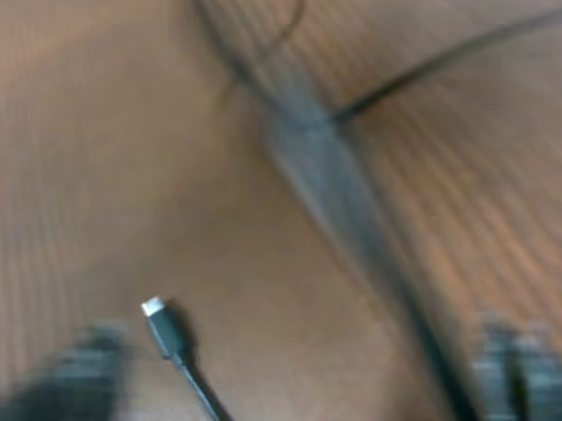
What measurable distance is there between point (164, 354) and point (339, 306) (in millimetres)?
79

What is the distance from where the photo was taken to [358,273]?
220 millimetres

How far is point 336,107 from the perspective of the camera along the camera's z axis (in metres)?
0.275

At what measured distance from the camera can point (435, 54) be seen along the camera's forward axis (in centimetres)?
28.8

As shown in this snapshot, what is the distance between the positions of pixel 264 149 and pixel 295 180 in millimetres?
28

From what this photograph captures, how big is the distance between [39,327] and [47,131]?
0.129 metres

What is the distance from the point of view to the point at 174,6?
1.145ft

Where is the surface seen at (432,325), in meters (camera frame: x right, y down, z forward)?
(0.063, 0.048, 0.203)

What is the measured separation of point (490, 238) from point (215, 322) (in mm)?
130

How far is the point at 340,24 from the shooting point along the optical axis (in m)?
0.314

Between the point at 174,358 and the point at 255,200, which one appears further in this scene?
the point at 255,200

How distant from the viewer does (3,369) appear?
0.718 feet

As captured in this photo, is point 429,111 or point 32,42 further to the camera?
point 32,42

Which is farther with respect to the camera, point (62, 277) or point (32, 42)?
point (32, 42)

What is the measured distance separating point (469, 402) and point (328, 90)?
0.588ft

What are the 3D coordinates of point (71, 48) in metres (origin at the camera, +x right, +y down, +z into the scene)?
(-0.147, -0.114, 0.339)

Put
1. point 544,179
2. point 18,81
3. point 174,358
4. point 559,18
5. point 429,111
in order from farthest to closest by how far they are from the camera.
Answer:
1. point 18,81
2. point 559,18
3. point 429,111
4. point 544,179
5. point 174,358

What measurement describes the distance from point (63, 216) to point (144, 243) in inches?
2.05

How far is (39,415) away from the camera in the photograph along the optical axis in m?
0.068

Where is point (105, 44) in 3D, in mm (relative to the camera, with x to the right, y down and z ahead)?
(-122, -116, 337)

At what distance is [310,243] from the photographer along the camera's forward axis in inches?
9.11

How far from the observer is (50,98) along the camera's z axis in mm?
314

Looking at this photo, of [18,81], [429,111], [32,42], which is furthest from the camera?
[32,42]
